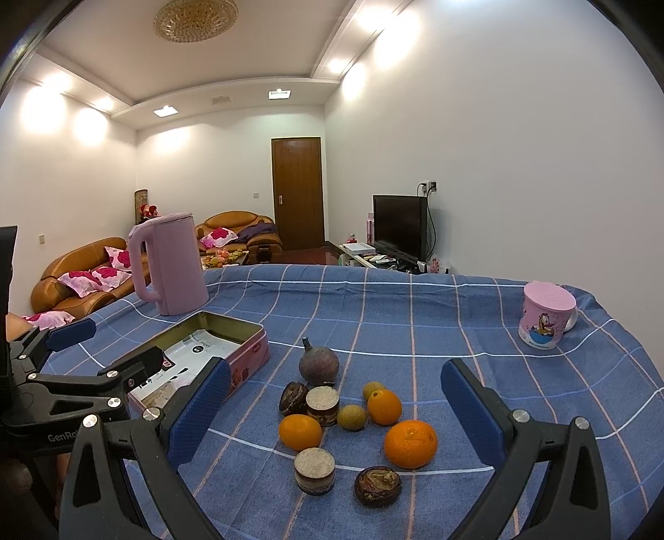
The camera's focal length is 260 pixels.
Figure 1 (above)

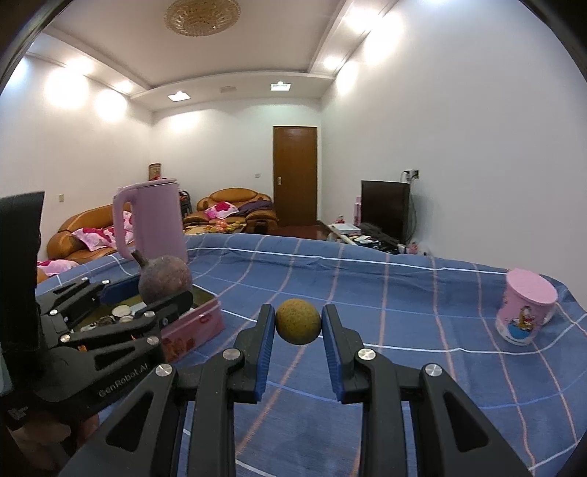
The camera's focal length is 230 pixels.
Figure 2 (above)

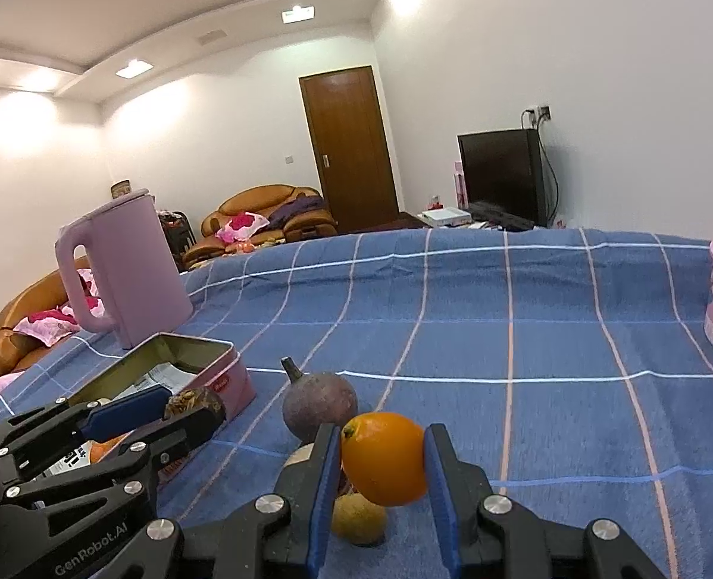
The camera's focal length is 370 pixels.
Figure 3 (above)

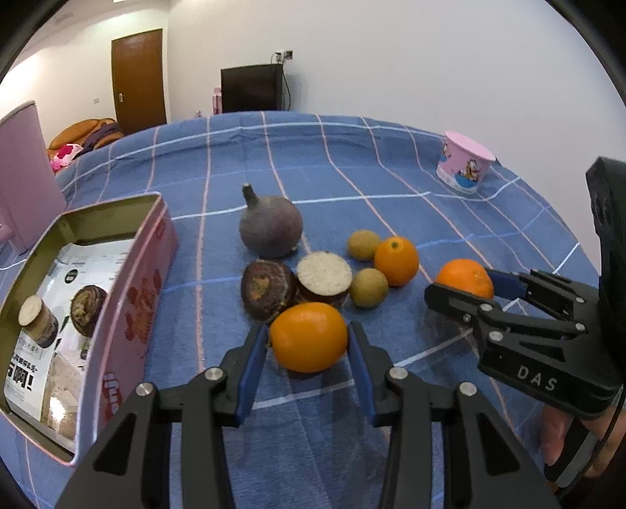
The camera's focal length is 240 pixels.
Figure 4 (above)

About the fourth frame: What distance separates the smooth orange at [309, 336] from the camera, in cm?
roughly 10.3 cm

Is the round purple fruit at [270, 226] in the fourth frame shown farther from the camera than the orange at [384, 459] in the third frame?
yep

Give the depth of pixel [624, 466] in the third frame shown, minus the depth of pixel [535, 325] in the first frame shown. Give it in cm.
-16.5 cm

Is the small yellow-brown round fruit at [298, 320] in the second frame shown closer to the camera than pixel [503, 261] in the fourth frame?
yep

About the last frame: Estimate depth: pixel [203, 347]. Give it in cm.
roughly 12.8 cm

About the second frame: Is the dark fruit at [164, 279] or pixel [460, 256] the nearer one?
the dark fruit at [164, 279]

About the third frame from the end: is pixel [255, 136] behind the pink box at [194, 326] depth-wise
yep

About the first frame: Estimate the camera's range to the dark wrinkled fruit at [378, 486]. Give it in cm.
roughly 14.6 cm

